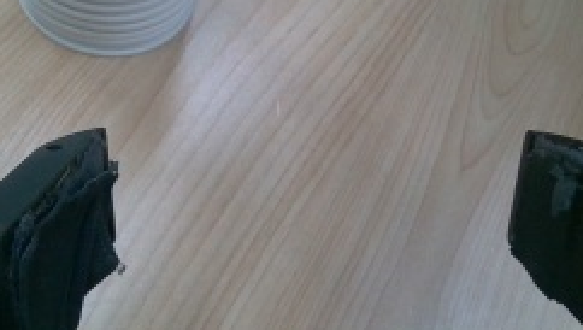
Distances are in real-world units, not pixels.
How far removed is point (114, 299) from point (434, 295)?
11.4cm

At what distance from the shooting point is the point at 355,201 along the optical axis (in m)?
0.202

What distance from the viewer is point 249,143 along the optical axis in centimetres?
19.9

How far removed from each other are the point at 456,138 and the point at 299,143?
0.233 ft

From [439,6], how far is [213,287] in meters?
0.176

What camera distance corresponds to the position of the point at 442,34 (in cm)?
25.1

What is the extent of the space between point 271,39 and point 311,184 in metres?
0.067

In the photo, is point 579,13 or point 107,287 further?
point 579,13

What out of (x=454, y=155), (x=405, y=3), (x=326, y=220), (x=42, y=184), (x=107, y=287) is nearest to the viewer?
(x=42, y=184)

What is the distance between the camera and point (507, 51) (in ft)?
0.849

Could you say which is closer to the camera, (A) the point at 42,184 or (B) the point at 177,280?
(A) the point at 42,184

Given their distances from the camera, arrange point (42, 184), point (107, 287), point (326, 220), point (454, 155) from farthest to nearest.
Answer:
point (454, 155) → point (326, 220) → point (107, 287) → point (42, 184)

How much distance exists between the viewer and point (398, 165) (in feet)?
0.704

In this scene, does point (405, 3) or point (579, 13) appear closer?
point (405, 3)

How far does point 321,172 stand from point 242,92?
0.045m

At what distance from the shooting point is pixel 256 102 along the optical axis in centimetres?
20.7

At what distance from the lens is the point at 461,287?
0.659 feet

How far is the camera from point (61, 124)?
181 mm

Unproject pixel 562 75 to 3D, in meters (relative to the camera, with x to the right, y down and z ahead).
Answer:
(0.132, -0.044, 0.263)

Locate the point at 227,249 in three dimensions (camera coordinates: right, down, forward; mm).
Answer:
(-22, 29, 181)

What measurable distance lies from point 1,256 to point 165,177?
0.407 feet

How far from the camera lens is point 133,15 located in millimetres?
179

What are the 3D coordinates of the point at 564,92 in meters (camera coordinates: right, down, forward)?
(0.131, -0.035, 0.258)
